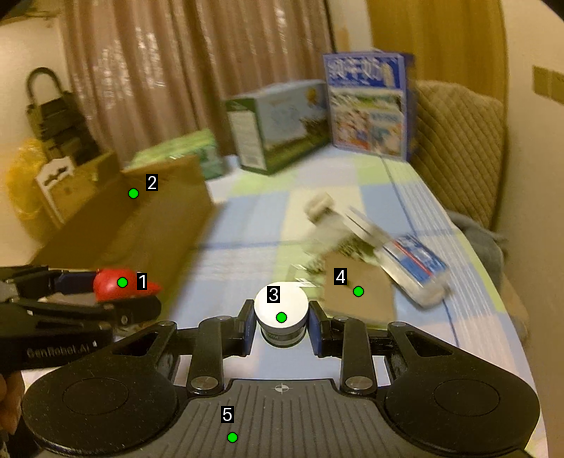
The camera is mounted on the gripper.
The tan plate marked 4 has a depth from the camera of 28 cm.
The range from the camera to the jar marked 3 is 12 cm.
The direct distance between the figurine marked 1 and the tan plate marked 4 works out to 24 cm.
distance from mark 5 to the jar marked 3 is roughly 8 cm
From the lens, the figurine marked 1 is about 16 cm away.
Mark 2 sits 54 cm from the camera.
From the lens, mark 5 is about 4 cm away.
